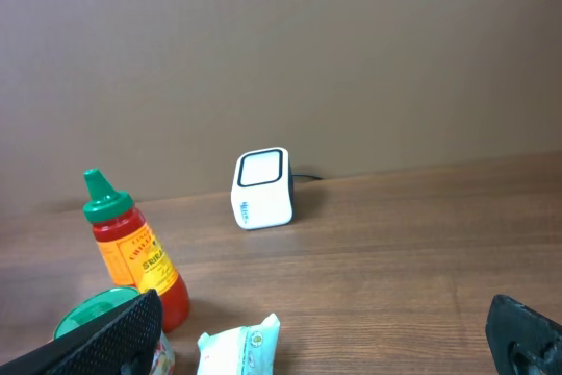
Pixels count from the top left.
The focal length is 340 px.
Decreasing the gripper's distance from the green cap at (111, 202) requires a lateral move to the left.
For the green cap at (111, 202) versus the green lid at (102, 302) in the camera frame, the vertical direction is up.
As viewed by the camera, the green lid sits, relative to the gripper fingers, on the left.
